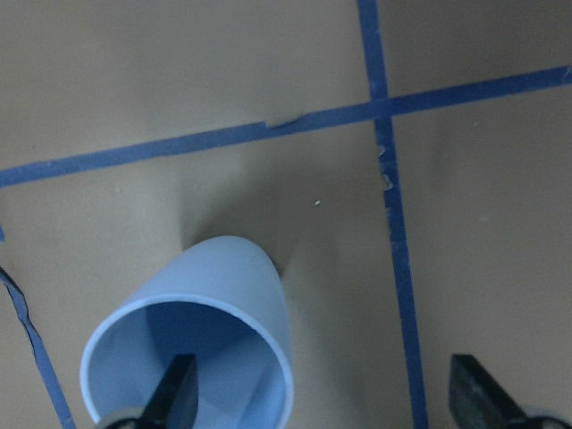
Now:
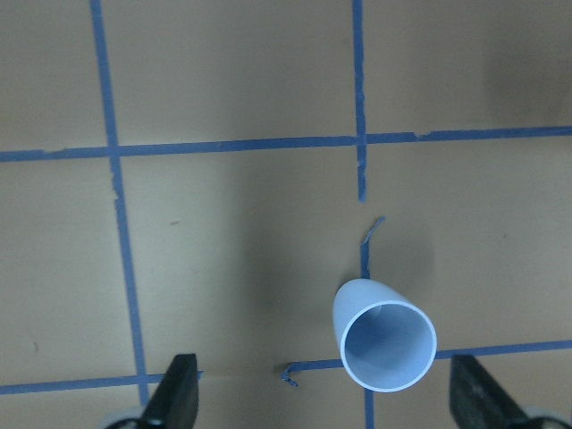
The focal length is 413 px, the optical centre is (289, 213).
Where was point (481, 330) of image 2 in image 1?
out of view
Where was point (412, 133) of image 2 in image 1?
out of view
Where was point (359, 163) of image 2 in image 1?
out of view
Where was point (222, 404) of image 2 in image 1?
out of view
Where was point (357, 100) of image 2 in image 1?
out of view
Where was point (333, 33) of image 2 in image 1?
out of view
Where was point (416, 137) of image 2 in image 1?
out of view
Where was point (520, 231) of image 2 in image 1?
out of view
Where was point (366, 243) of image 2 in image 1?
out of view
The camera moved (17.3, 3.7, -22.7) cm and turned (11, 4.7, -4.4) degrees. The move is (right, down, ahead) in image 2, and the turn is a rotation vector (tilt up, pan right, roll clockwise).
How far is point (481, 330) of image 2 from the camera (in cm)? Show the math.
In image 1: out of view, so can't triangulate
Depth by eye: about 48.0 cm
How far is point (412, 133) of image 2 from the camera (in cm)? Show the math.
In image 1: out of view, so can't triangulate
Depth by eye: about 44.4 cm
